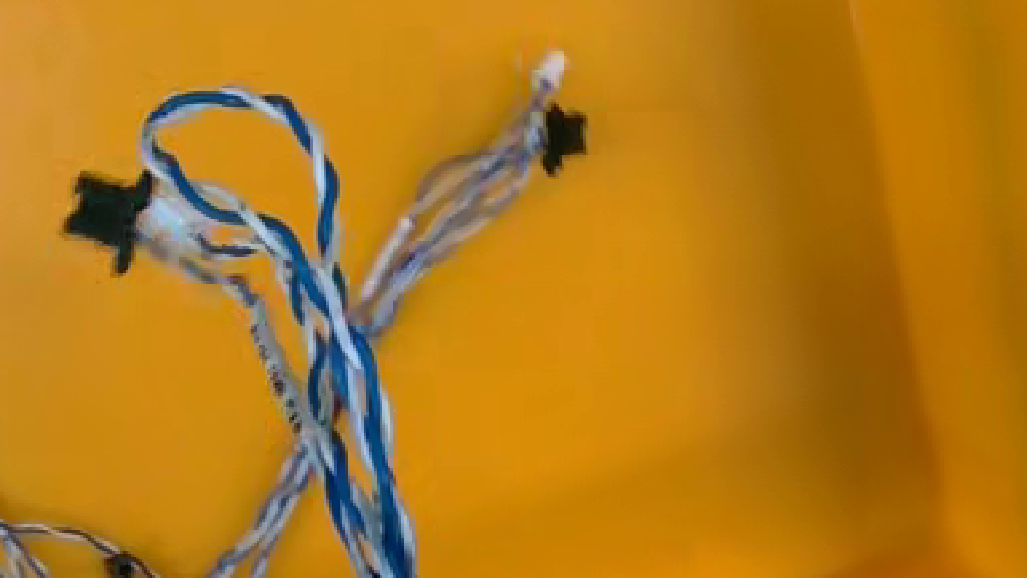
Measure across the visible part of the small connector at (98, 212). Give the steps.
True size: about 1.4 cm
Endpoints: (76, 206), (138, 224)
Apparent size = sqrt((138 - 76)^2 + (224 - 206)^2) = 65 px
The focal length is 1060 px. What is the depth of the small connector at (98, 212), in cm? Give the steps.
Distance = focal length * true size / apparent size = 1060 * 1.4 / 65 = 22.8 cm
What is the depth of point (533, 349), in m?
0.25
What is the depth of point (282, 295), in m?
0.24
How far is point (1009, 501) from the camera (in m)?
0.25
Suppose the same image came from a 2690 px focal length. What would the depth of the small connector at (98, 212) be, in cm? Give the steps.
Distance = focal length * true size / apparent size = 2690 * 1.4 / 65 = 57.9 cm
